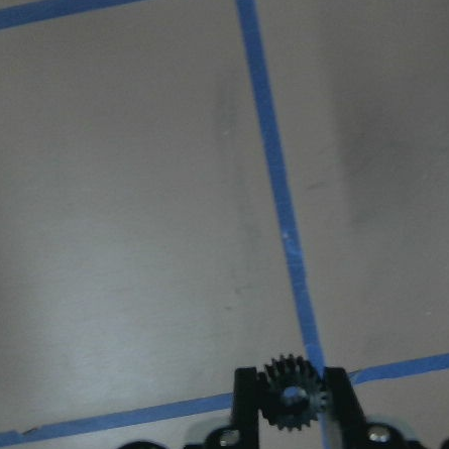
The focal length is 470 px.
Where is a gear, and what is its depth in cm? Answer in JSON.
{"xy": [295, 397], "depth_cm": 14.0}
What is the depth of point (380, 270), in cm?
27.4
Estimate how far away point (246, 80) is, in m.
0.25
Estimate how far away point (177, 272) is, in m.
0.27
